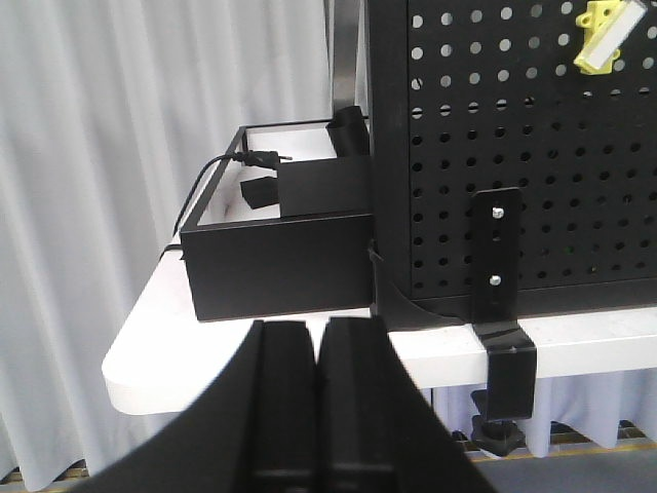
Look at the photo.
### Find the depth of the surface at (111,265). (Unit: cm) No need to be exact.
The depth is 107 cm.

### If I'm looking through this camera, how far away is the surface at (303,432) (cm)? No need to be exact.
The camera is 8 cm from the surface at (303,432).

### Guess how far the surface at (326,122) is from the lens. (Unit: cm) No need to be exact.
Approximately 71 cm.

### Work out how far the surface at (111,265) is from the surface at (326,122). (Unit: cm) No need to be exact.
~62 cm

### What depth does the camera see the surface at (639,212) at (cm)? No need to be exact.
About 31 cm.

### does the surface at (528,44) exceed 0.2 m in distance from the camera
yep

